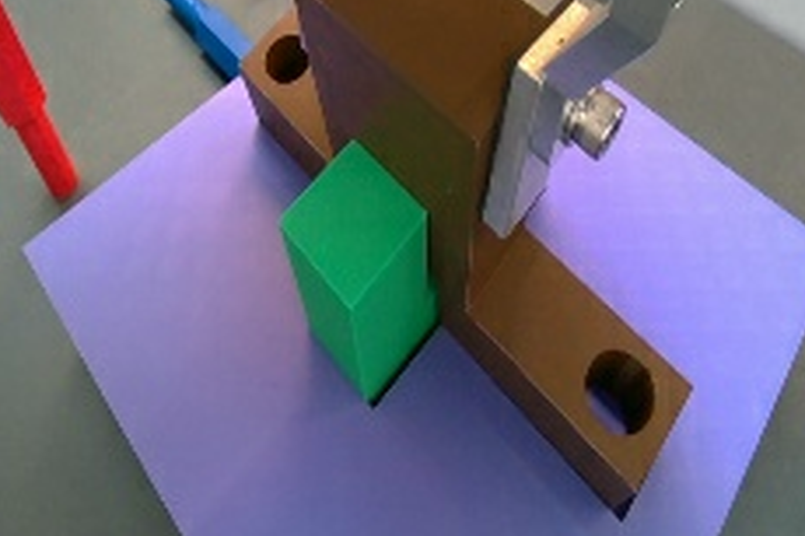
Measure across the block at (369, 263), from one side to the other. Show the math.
True span: about 4.7 cm
Opposite edges: (313, 320), (422, 211)
Apparent span = sqrt((422 - 313)^2 + (320 - 211)^2) = 154 px
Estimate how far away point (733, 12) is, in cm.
36.7
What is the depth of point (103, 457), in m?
0.230
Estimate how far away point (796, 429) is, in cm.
23.8
